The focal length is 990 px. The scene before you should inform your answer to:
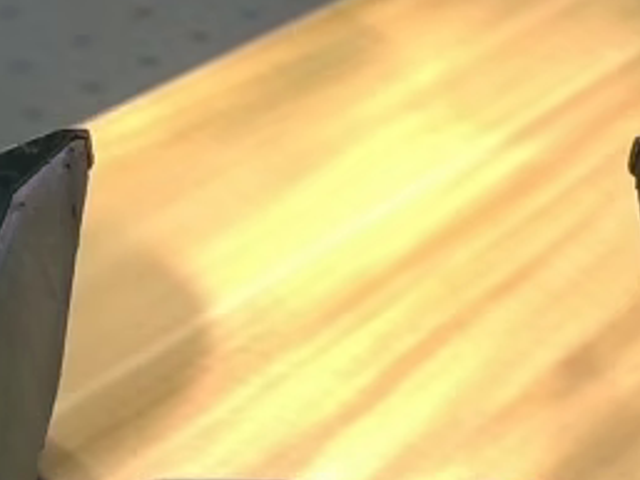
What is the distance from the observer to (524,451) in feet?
0.982

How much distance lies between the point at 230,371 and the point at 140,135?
0.104 metres

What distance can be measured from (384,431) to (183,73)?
0.534 ft

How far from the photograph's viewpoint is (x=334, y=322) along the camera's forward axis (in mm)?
323

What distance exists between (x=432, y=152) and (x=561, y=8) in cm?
10.9

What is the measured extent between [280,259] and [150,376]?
0.194 ft

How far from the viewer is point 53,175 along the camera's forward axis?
0.114 metres

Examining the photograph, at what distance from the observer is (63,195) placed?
0.119 m

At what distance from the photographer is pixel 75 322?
317mm

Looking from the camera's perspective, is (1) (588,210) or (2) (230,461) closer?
(2) (230,461)

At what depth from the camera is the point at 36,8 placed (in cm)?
31.4

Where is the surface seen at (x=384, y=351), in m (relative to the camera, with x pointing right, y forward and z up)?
(0.020, 0.317, -0.034)

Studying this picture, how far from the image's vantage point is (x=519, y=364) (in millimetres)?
317

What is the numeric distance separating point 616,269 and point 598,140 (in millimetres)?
61

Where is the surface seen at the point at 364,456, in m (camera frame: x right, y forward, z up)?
(0.013, 0.296, -0.062)

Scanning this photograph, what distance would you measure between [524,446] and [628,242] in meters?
0.090

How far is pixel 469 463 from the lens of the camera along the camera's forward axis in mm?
296

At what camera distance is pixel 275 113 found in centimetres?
37.6

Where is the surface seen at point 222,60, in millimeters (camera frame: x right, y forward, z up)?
(-39, 391, 72)
